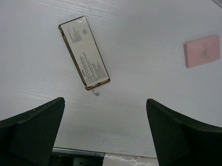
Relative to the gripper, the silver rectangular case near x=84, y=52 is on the left.
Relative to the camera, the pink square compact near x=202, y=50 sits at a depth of 27.8 cm.
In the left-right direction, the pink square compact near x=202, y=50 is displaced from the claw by 19.7 cm right.
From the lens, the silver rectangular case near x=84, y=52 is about 24.8 cm away.
